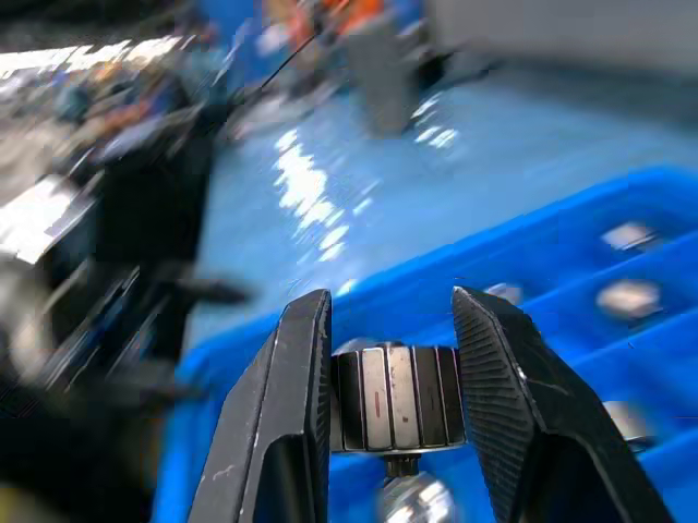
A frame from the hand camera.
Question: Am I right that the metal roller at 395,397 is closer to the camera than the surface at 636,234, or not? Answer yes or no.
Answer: yes

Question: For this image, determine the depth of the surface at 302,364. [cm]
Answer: 7.0

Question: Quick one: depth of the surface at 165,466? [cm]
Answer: 20.0

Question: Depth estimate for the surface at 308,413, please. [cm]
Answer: 6.3

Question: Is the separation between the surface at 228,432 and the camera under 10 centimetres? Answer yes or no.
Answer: yes

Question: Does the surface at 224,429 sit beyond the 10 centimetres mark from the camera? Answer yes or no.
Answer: no

